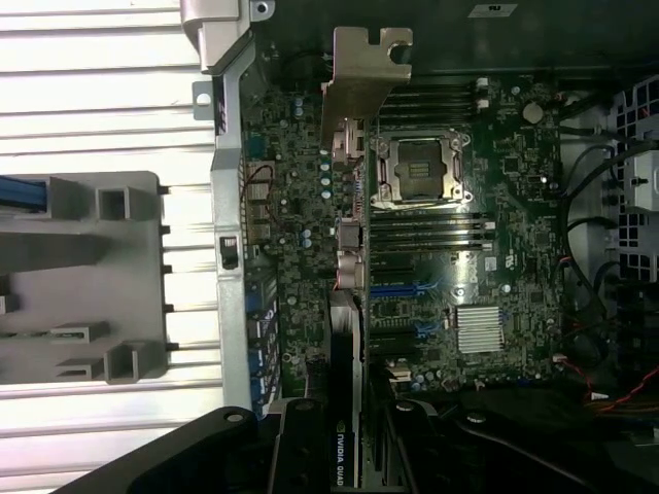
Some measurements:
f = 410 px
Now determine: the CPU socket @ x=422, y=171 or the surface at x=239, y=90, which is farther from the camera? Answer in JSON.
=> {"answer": "CPU socket @ x=422, y=171"}
